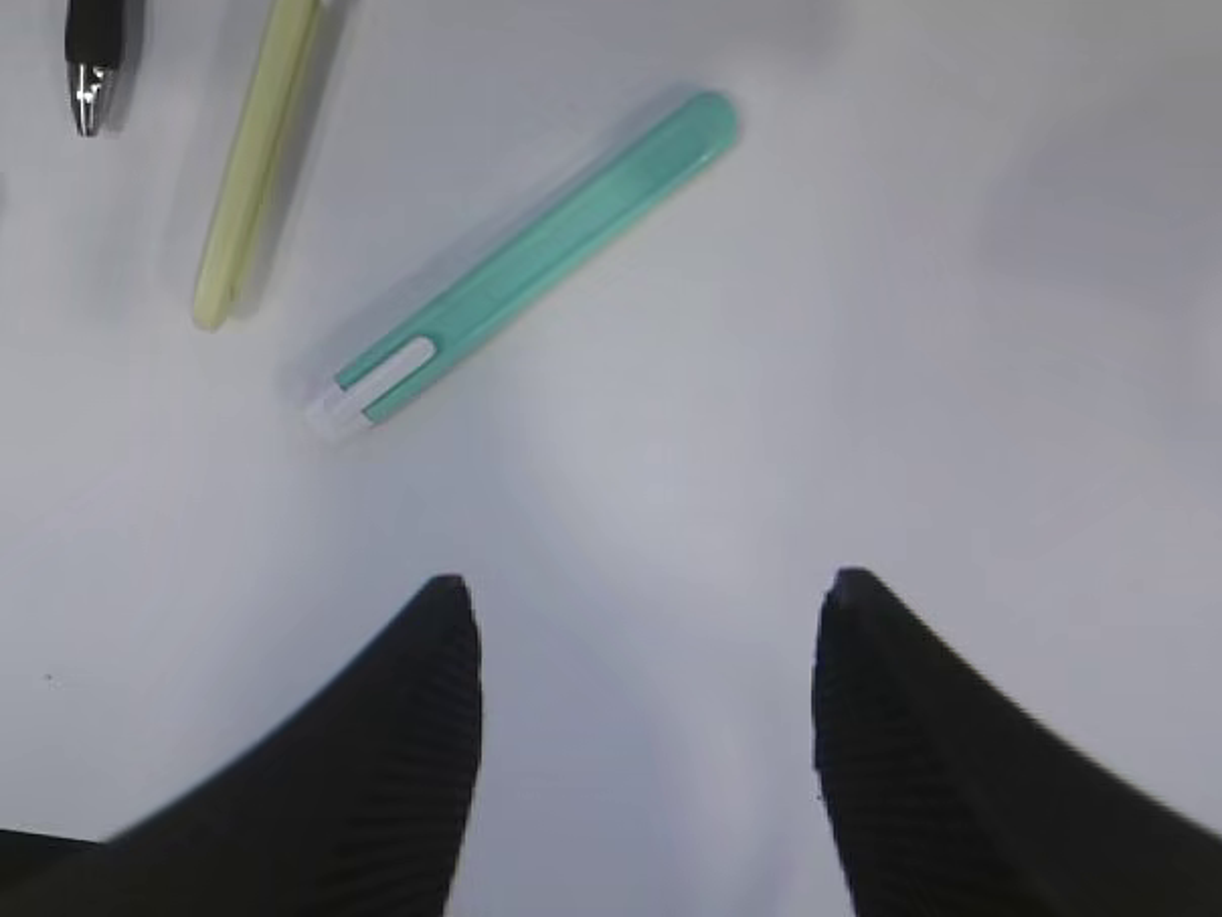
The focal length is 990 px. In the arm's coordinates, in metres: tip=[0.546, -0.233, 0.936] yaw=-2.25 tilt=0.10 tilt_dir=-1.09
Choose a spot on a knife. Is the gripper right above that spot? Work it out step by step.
Knife: pixel (531, 254)
Spot straight below the gripper: (609, 308)
Error right in the picture ≈ -0.019 m
Error up in the picture ≈ 0.016 m
Picture right, in the arm's axes = (cos(yaw), sin(yaw)) = (cos(-2.25), sin(-2.25)) = (-0.628, -0.778)
Picture up, in the arm's axes = (-sin(yaw), cos(yaw)) = (0.778, -0.628)
Move = error right × picture right + error up × picture up = -0.019 × (-0.628, -0.778) + 0.016 × (0.778, -0.628) = (0.024, 0.005) m
Target = tip + move = (0.546, -0.233) + (0.024, 0.005) = (0.570, -0.228) m
Length of the move = √(0.024² + 0.005²) = 0.025 m
Lined up (within 0.02 m)? 0.025 ≥ 0.02, so no
